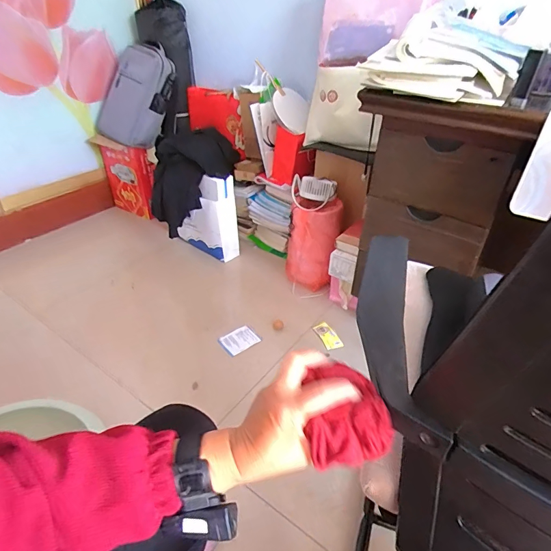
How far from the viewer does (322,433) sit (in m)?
0.360

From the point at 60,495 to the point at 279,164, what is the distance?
1255mm

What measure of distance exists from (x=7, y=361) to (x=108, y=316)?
12.16 inches

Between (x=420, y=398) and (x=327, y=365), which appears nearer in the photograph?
(x=420, y=398)

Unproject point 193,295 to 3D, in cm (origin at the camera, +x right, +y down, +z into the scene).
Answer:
(-30.7, 7.5, 141.3)

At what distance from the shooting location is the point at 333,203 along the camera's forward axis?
1254mm

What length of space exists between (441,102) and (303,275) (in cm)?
73.2

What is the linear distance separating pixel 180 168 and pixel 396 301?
99.1cm

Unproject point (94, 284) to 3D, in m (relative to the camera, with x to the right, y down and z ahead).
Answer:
(-0.655, 0.031, 1.374)

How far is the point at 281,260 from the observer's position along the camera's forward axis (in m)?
1.452

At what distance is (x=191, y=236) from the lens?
1.469m

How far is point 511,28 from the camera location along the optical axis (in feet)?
3.310

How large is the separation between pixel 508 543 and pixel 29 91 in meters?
1.544

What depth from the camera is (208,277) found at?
4.783ft

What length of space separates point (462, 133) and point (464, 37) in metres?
0.174

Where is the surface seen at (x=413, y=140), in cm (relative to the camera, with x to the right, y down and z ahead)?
(30.9, -30.2, 85.0)

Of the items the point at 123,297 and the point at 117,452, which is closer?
the point at 117,452

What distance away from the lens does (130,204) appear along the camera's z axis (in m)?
1.607

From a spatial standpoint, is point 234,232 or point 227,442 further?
point 234,232

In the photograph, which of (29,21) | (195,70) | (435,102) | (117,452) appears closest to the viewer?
(117,452)

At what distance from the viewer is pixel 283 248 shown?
1.544 metres

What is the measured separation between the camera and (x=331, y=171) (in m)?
1.308

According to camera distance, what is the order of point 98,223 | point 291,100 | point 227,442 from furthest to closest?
point 98,223 > point 291,100 > point 227,442
